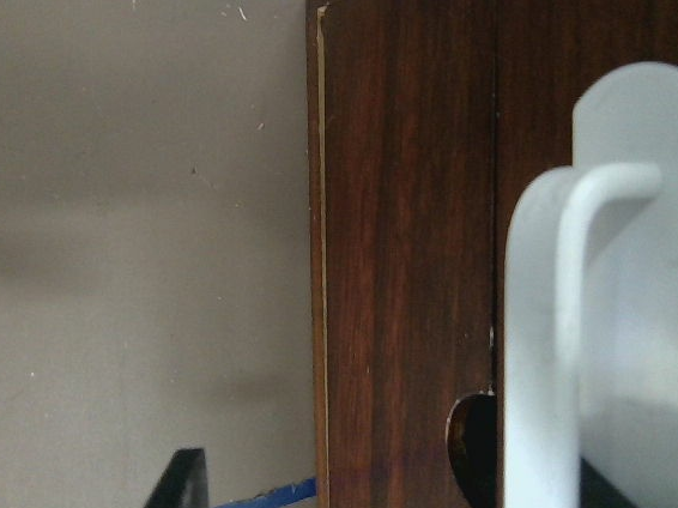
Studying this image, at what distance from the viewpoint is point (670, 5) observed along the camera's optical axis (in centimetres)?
11.3

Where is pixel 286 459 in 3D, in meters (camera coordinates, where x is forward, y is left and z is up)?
(0.265, 0.025, -0.098)

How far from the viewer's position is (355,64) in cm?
21.9

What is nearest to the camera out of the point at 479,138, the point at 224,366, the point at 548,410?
the point at 548,410

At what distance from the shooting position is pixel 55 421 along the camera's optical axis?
21.3 centimetres

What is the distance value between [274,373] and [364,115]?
124 mm

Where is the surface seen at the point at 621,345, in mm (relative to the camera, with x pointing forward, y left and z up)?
(117, -59, -19)

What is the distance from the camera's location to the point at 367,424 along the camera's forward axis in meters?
0.227

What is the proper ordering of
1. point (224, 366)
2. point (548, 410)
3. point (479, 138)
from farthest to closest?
point (224, 366) > point (479, 138) > point (548, 410)

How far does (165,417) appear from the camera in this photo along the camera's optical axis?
234 mm

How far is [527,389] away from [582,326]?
0.030 m

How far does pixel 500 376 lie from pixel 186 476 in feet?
0.280

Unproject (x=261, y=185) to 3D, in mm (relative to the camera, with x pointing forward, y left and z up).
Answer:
(248, 35, 31)

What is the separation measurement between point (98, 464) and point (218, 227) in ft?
0.351

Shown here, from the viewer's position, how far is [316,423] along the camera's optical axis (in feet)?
0.869

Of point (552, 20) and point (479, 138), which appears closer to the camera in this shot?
point (552, 20)

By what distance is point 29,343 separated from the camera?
206 mm

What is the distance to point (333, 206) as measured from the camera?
0.785ft

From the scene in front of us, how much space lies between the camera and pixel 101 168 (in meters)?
0.214

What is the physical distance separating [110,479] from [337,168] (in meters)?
0.158

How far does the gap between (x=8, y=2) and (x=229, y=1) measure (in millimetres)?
83

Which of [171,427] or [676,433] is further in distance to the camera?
[171,427]

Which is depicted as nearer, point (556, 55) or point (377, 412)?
point (556, 55)
